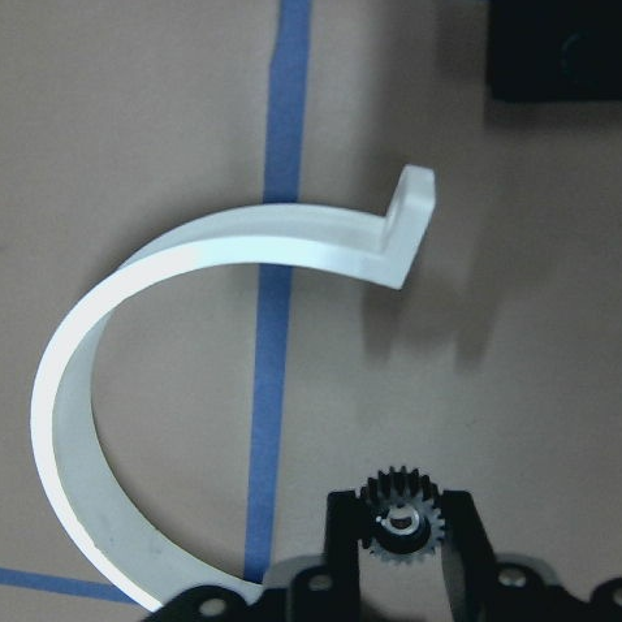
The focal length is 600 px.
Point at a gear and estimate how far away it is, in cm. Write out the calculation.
Location: (407, 523)
Opposite edges: (400, 469), (405, 561)
Span in the image = sqrt((405 - 400)^2 + (561 - 469)^2) = 92 px
Physical span ≈ 2.2 cm
Depth = focal length * physical span / span in the image = 600 * 2.2 / 92 = 14.3 cm
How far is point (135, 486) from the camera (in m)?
0.22
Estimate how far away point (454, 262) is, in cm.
17.6
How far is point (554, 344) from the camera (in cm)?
18.6
